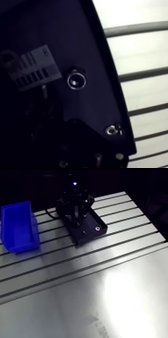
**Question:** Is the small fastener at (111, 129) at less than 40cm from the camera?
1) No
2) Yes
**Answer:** 2

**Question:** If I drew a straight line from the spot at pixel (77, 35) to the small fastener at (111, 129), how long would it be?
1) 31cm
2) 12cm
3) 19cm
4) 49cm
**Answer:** 2

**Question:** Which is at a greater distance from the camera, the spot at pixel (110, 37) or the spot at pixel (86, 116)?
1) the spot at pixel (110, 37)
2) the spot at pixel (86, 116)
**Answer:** 2

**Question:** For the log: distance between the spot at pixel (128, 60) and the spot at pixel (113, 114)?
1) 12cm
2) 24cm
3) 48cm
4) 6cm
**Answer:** 4

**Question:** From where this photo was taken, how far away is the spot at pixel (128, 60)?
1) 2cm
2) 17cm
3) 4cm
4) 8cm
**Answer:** 2

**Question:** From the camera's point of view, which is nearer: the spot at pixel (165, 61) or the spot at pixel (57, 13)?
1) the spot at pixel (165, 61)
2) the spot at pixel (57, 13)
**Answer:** 2

